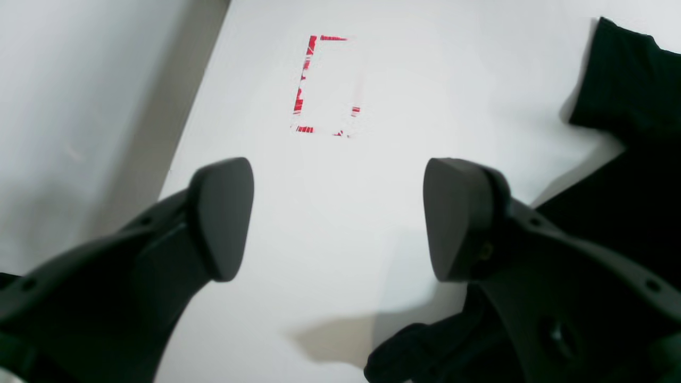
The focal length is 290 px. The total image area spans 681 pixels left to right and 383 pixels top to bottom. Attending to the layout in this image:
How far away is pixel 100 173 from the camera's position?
1.573 feet

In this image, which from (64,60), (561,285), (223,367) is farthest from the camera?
(64,60)

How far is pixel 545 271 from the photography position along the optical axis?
64 mm

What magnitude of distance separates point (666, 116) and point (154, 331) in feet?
1.531

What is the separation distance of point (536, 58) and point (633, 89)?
0.351 ft

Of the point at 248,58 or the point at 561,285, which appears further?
the point at 248,58

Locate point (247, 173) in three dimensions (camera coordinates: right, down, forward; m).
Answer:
(-0.036, -0.008, 0.105)

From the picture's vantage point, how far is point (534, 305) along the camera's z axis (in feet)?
0.220

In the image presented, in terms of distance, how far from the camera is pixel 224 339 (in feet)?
0.953

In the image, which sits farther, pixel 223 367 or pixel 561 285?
pixel 223 367

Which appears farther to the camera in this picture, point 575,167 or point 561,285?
point 575,167

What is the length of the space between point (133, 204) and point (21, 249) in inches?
6.13

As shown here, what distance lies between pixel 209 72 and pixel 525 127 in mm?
420

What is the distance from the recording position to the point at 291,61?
401 mm

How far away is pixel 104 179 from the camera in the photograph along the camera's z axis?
485mm

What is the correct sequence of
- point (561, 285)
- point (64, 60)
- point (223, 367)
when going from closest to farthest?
point (561, 285), point (223, 367), point (64, 60)

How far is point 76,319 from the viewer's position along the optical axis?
0.050m

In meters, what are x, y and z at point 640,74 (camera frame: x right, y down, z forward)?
(0.336, -0.137, 0.322)

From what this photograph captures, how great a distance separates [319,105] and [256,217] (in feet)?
0.528

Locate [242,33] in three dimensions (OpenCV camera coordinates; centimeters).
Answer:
(-15.6, -24.1, 43.1)

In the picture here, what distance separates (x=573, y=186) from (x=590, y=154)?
0.145 feet

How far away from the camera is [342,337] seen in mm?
276

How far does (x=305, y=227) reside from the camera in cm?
31.8
